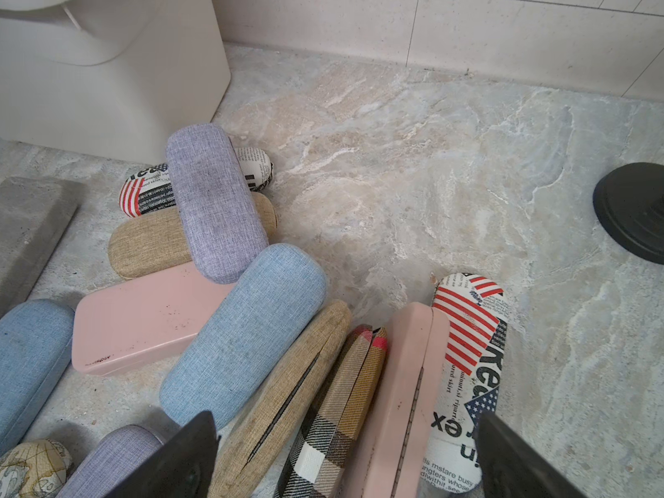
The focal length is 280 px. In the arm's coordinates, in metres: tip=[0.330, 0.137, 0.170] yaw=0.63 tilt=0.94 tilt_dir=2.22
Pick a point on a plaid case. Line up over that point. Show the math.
Plaid case: at (334, 410)
Going straight down, the gripper lands at: (347, 421)
Offset right in the image ~ -0.008 m
Offset up in the image ~ 0.006 m
Image right, in the arm's axes = (cos(yaw), sin(yaw)) = (cos(0.63), sin(0.63)) = (0.808, 0.589)
Image up, in the arm's axes = (-sin(yaw), cos(yaw)) = (-0.589, 0.808)
Move = offset right * image right + offset up * image up = -0.008 * (0.808, 0.589) + 0.006 * (-0.589, 0.808) = (-0.010, 0.000) m
Goal = tip + move = (0.330, 0.137) + (-0.010, 0.000) = (0.320, 0.137) m
Distance to move = sqrt((-0.010)**2 + 0.000**2) = 0.010 m
Lined up already (within 0.02 m)? 0.010 < 0.02, so yes
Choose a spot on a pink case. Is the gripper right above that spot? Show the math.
Pink case: at (404, 388)
Going straight down, the gripper lands at: (347, 421)
Offset right in the image ~ 0.037 m
Offset up in the image ~ 0.018 m
Image right, in the arm's axes = (cos(yaw), sin(yaw)) = (cos(0.63), sin(0.63)) = (0.808, 0.589)
Image up, in the arm's axes = (-sin(yaw), cos(yaw)) = (-0.589, 0.808)
Move = offset right * image right + offset up * image up = 0.037 * (0.808, 0.589) + 0.018 * (-0.589, 0.808) = (0.019, 0.036) m
Goal = tip + move = (0.330, 0.137) + (0.019, 0.036) = (0.349, 0.173) m
Distance to move = sqrt(0.019**2 + 0.036**2) = 0.041 m
Lined up (within 0.02 m)? 0.041 >= 0.02, so no
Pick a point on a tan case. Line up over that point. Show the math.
Tan case: at (284, 388)
Going straight down, the gripper lands at: (347, 421)
Offset right in the image ~ -0.043 m
Offset up in the image ~ 0.019 m
Image right, in the arm's axes = (cos(yaw), sin(yaw)) = (cos(0.63), sin(0.63)) = (0.808, 0.589)
Image up, in the arm's axes = (-sin(yaw), cos(yaw)) = (-0.589, 0.808)
Move = offset right * image right + offset up * image up = -0.043 * (0.808, 0.589) + 0.019 * (-0.589, 0.808) = (-0.046, -0.010) m
Goal = tip + move = (0.330, 0.137) + (-0.046, -0.010) = (0.284, 0.127) m
Distance to move = sqrt((-0.046)**2 + (-0.010)**2) = 0.047 m
Lined up already (within 0.02 m)? 0.047 >= 0.02, so no
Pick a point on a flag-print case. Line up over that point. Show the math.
Flag-print case: at (468, 345)
Going straight down, the gripper lands at: (347, 421)
Offset right in the image ~ 0.097 m
Offset up in the image ~ 0.050 m
Image right, in the arm's axes = (cos(yaw), sin(yaw)) = (cos(0.63), sin(0.63)) = (0.808, 0.589)
Image up, in the arm's axes = (-sin(yaw), cos(yaw)) = (-0.589, 0.808)
Move = offset right * image right + offset up * image up = 0.097 * (0.808, 0.589) + 0.050 * (-0.589, 0.808) = (0.049, 0.098) m
Goal = tip + move = (0.330, 0.137) + (0.049, 0.098) = (0.379, 0.235) m
Distance to move = sqrt(0.049**2 + 0.098**2) = 0.110 m
Lined up already (within 0.02 m)? 0.110 >= 0.02, so no
